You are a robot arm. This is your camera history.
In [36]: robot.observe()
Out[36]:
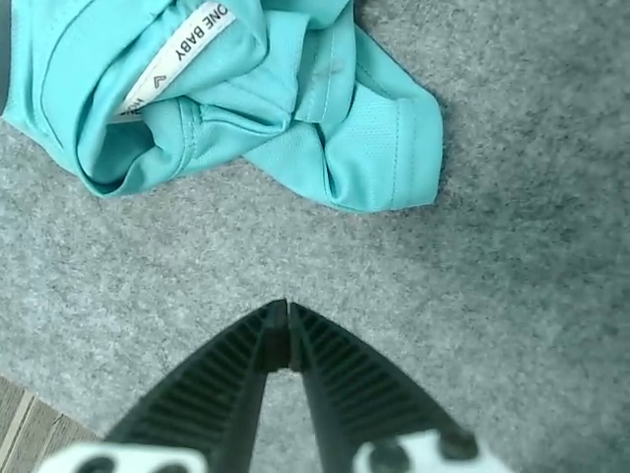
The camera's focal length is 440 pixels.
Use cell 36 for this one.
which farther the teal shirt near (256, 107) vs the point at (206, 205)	the point at (206, 205)
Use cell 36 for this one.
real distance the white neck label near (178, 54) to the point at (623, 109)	17.2 cm
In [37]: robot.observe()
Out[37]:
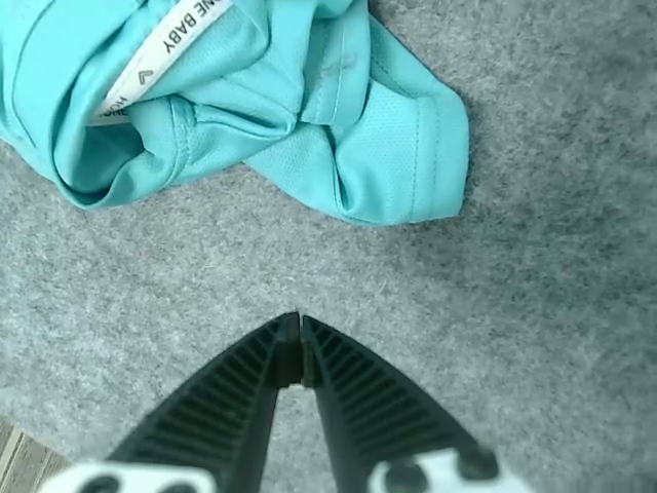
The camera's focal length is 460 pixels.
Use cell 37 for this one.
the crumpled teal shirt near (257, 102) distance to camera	15.4 cm
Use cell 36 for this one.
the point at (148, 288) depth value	22.0 cm
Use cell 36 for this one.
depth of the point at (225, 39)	15.3 cm
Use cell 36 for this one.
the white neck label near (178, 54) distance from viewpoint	15.0 cm
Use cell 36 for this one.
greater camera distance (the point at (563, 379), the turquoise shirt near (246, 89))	the point at (563, 379)
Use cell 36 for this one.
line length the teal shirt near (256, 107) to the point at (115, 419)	17.6 cm
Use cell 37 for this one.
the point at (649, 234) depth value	17.1 cm
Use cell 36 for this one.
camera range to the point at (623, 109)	17.8 cm
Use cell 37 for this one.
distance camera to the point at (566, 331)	17.9 cm
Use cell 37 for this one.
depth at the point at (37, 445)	22.2 cm
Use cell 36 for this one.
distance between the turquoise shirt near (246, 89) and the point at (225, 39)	1.8 cm
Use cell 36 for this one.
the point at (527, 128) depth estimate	18.4 cm
